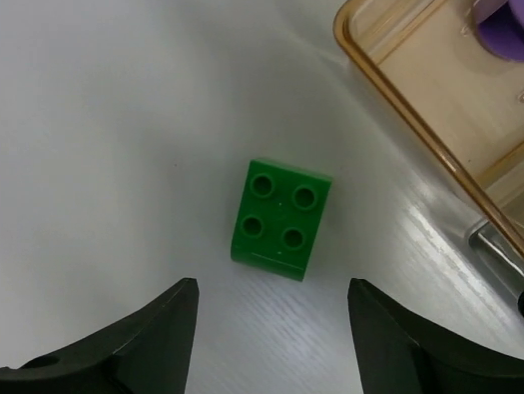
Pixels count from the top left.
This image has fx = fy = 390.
Measured side to side, is the green brick larger than 2 cm? Yes or no? yes
From this vantage point, how far off is the green brick? [cm] Leave out the unit. 14.7
